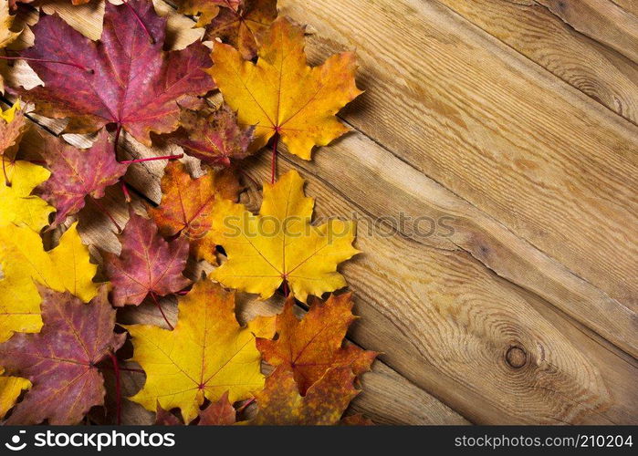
Hey, how wide's the yellow maple leaf located at <287, 88>?
approximately 0.131 metres
For my lab report, what is the width of the red maple leaf located at <145, 264>?
approximately 0.071 metres
how big is the leaf stem located at <117, 388> lengthwise
approximately 0.062 metres
Camera distance of the yellow maple leaf located at <287, 88>?
approximately 0.778 metres
what depth is the red maple leaf located at <145, 264> at
approximately 0.774 metres
